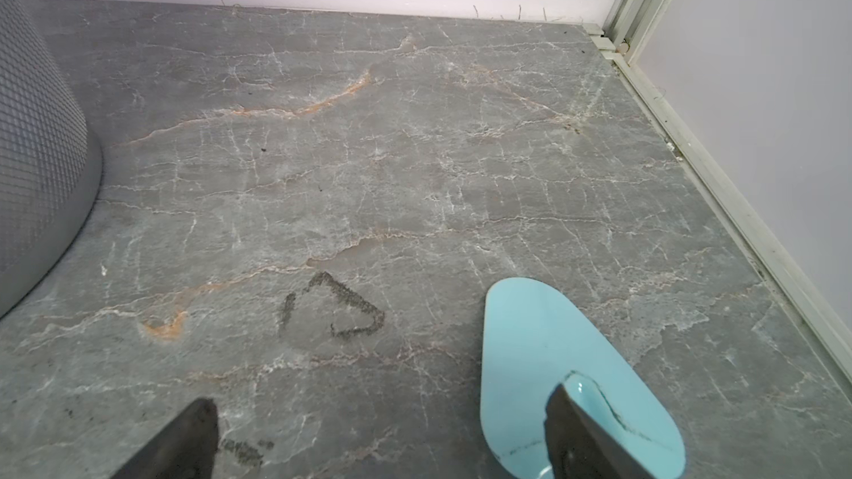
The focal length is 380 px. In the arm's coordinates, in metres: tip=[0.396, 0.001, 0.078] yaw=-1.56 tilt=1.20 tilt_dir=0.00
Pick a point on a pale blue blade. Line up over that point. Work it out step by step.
Pale blue blade: at (543, 348)
Going straight down, the gripper lands at: (372, 474)
Gap right in the image ≈ 0.072 m
Gap up in the image ≈ 0.039 m
Image right, in the arm's axes = (cos(yaw), sin(yaw)) = (cos(-1.56), sin(-1.56)) = (0.011, -1.000)
Image up, in the arm's axes = (-sin(yaw), cos(yaw)) = (1.000, 0.011)
Move = gap right × image right + gap up × image up = 0.072 × (0.011, -1.000) + 0.039 × (1.000, 0.011) = (0.040, -0.072) m
Goal = tip + move = (0.396, 0.001) + (0.040, -0.072) = (0.436, -0.071) m
Length of the move = √(0.040² + (-0.072)²) = 0.082 m
Lined up before the move (within 0.02 m)? 0.082 ≥ 0.02, so no
